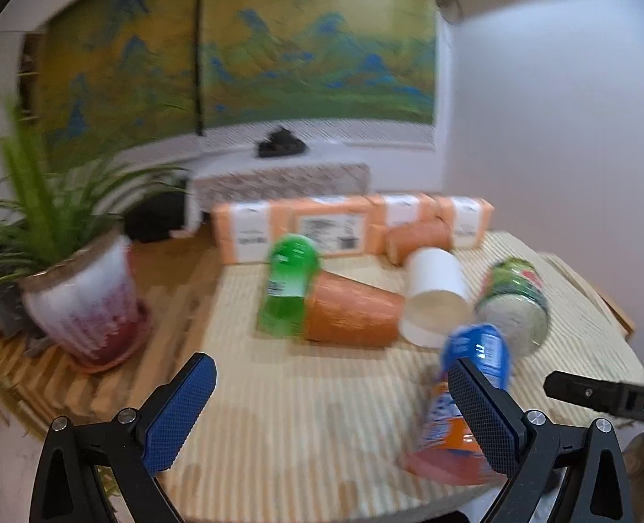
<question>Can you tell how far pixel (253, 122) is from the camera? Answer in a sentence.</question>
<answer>The camera sees pixel (253, 122) at a depth of 151.5 centimetres.</answer>
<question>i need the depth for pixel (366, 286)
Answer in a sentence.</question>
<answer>In this image, the depth of pixel (366, 286) is roughly 26.2 centimetres.</answer>
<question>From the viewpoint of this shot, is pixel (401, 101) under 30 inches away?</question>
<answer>no</answer>
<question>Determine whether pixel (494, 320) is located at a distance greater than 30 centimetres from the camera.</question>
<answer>no</answer>
